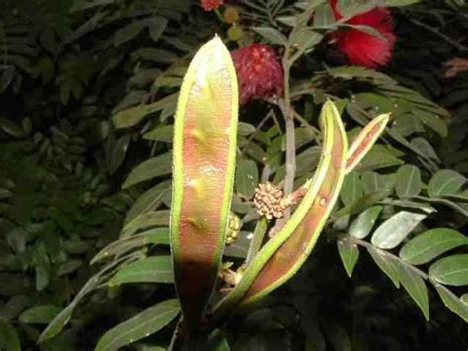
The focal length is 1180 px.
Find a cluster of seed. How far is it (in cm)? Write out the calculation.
Pixel: (270, 201)
Edges: (258, 185), (280, 217)
Apparent size = √((280 - 258)² + (217 - 185)²) = 39 px
Real size ≈ 1.3 cm
Depth = focal length × real size / apparent size = 1180 × 1.3 / 39 = 39.3 cm
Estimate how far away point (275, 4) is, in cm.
72.7
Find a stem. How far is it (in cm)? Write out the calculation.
Pixel: (288, 132)
Edges: (286, 47), (286, 219)
Apparent size = 219 - 47 = 172 px
Real size ≈ 7.6 cm
Depth = focal length × real size / apparent size = 1180 × 7.6 / 172 = 52.1 cm
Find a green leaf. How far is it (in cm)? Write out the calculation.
Pixel: (132, 243)
Edges: (91, 260), (168, 232)
Apparent size = √((168 - 91)² + (260 - 232)²) = 82 px
Real size ≈ 3.5 cm
Depth = focal length × real size / apparent size = 1180 × 3.5 / 82 = 50.4 cm
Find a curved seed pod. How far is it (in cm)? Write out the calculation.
Pixel: (202, 175)
Edges: (191, 329), (214, 39)
Apparent size = √((214 - 191)² + (329 - 39)²) = 291 px
Real size ≈ 8.5 cm
Depth = focal length × real size / apparent size = 1180 × 8.5 / 291 = 34.5 cm
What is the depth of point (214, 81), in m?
0.34
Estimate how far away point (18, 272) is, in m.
0.79
